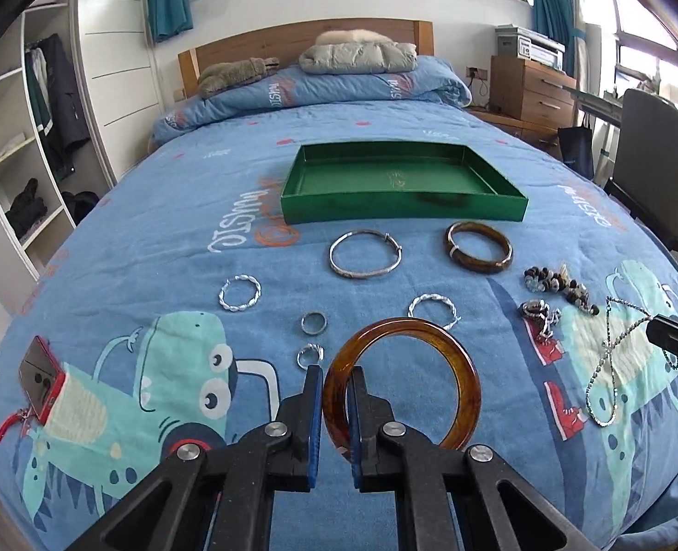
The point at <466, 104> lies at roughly 118.8 centimetres from the camera.
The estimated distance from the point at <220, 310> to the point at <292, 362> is 9.0 centimetres.
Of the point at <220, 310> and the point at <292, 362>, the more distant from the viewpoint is the point at <220, 310>.
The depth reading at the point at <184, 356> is 20.5 centimetres.
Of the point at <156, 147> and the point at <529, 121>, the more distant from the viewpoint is the point at <529, 121>.
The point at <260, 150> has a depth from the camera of 59.0 centimetres.
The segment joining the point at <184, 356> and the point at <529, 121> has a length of 199.6 centimetres.
